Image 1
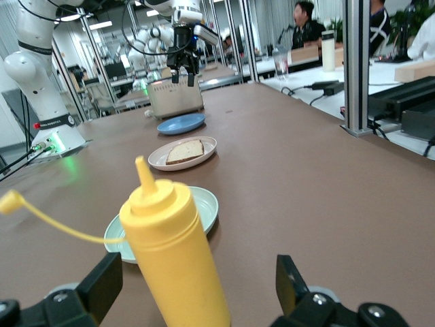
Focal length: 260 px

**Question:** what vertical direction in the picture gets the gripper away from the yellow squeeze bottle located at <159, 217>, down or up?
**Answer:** Down.

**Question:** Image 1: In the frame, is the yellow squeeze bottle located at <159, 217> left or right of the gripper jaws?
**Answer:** Left.

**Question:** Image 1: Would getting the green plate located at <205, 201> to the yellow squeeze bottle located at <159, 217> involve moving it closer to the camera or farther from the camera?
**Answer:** Closer.

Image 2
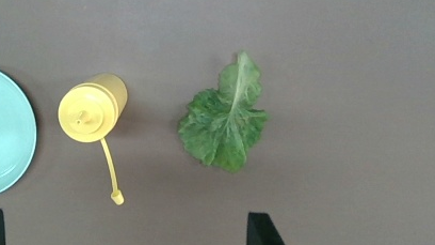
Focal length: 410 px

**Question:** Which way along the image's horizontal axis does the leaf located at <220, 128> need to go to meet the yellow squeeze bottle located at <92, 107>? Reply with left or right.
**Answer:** Left.

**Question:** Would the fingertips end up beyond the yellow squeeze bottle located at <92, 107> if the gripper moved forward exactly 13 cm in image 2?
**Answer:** No.

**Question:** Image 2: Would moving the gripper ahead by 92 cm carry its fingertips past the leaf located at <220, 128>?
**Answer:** Yes.

